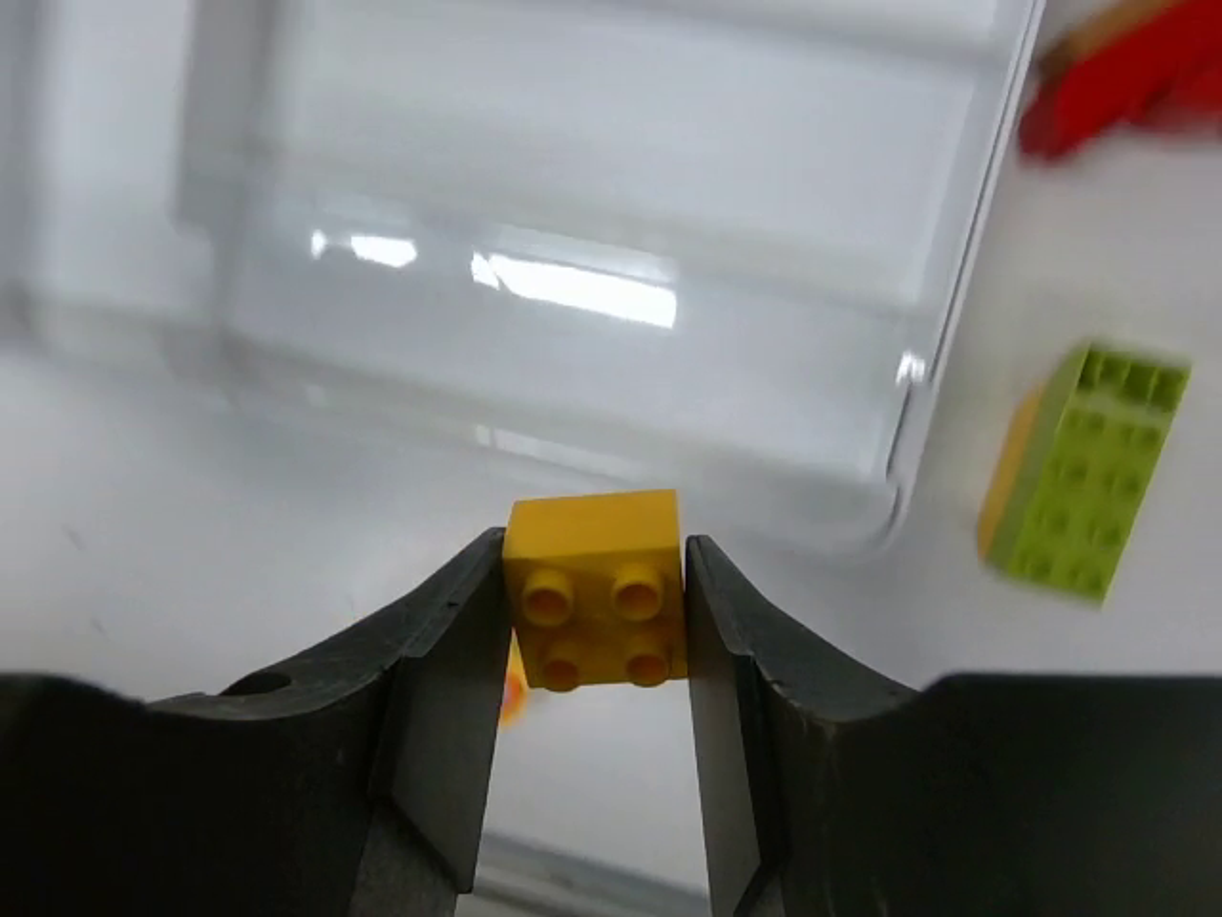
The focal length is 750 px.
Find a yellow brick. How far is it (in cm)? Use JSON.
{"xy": [592, 562], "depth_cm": 12.5}
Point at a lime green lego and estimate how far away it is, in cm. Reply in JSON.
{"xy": [1058, 516], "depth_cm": 22.8}
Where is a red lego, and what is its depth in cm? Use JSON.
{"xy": [1156, 81], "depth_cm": 21.6}
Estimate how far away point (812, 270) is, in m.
0.259
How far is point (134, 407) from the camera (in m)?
0.306
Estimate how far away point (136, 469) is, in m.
0.310
